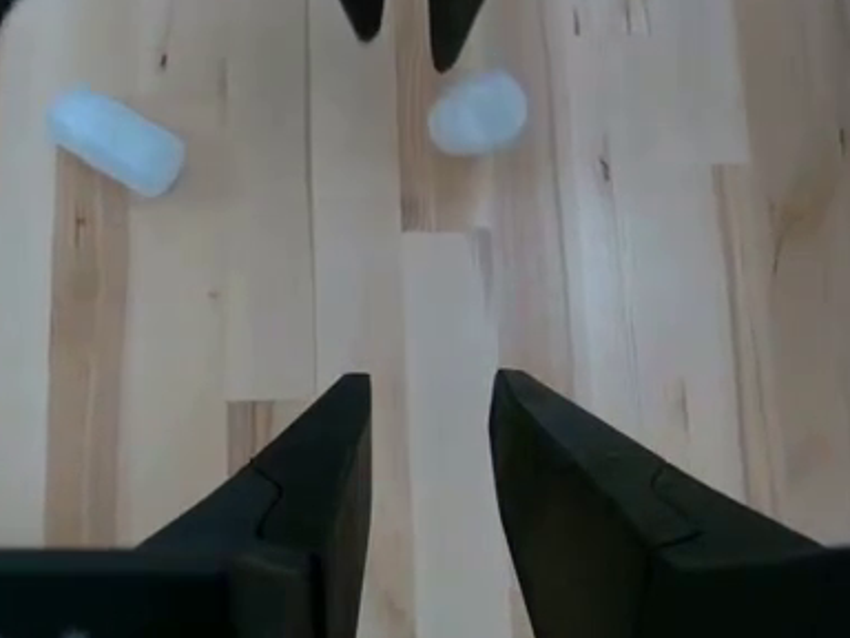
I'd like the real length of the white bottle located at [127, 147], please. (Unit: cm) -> 6.9 centimetres
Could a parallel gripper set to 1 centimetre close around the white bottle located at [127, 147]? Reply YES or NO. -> NO
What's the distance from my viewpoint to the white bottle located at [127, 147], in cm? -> 34.2 centimetres
